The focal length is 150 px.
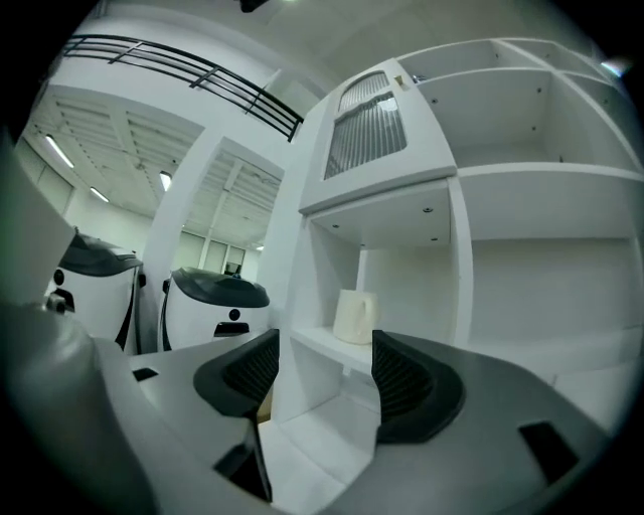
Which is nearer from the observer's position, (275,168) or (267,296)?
(267,296)

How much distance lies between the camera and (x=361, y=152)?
25.0cm

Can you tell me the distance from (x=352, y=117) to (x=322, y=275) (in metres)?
0.41

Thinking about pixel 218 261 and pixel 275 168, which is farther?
pixel 218 261

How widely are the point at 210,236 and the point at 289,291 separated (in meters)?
5.76

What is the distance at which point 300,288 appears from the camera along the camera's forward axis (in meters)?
0.30

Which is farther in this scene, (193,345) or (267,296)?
(267,296)

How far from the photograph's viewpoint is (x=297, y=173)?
1.30m

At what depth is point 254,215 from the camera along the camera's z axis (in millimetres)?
2974

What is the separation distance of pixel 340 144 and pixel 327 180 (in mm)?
113

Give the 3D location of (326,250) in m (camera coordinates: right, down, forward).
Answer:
(0.008, -0.014, 0.353)

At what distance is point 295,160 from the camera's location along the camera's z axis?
1.47m

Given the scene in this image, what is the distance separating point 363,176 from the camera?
0.745 ft

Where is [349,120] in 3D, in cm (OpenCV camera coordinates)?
(6.8, -35.3, 31.1)

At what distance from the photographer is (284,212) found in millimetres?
1264

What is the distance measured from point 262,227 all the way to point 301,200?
3.53 m

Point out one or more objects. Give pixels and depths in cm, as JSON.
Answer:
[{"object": "cup", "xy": [353, 316], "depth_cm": 24.2}]

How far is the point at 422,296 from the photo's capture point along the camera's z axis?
363 millimetres
